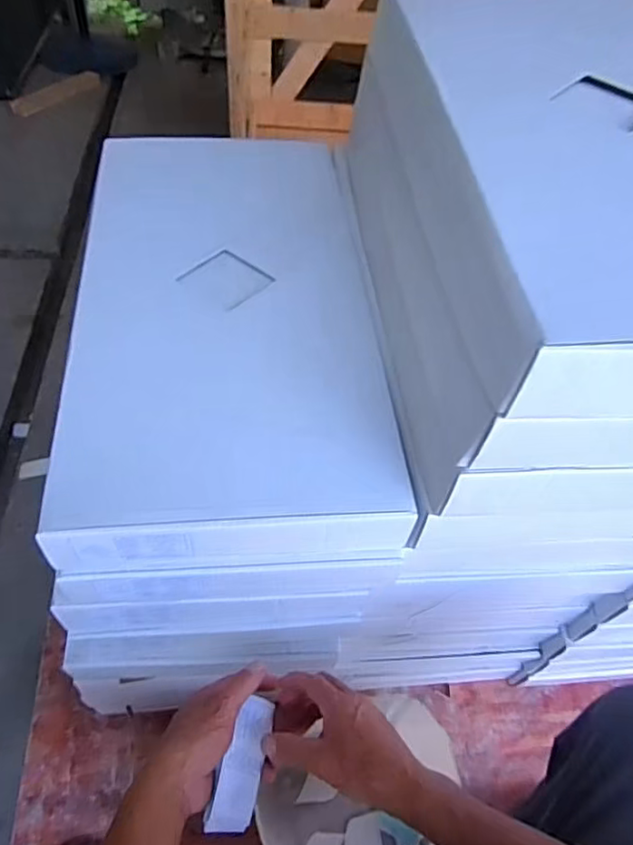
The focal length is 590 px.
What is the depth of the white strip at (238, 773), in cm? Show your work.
Edge pixels: (261, 695), (223, 835)
Physical size ≈ 12.3 cm
Size in pixels = √((261 - 223)² + (835 - 695)²) = 145 px
Distance from the camera = focal length × physical size / size in pixels = 590 × 12.3 / 145 = 50.0 cm
